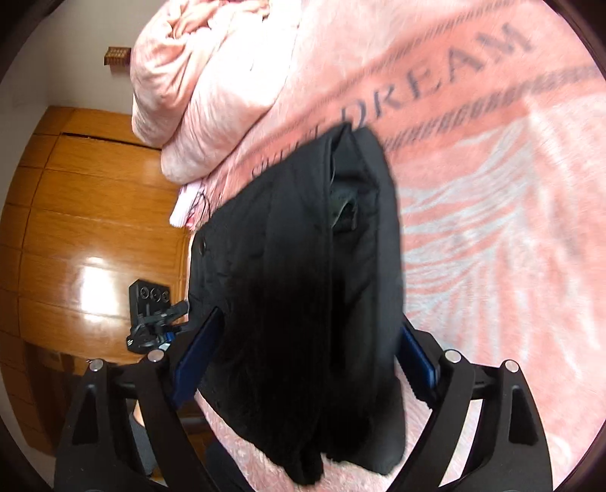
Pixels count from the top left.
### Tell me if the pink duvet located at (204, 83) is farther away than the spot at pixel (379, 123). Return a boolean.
True

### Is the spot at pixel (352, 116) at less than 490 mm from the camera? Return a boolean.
True

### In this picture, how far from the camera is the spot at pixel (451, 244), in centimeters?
It's about 11 cm away.

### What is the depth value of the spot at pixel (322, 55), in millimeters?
The depth is 271 mm.

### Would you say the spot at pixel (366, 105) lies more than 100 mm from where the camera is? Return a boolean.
True

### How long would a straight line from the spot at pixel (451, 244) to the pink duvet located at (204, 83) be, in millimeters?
514 mm

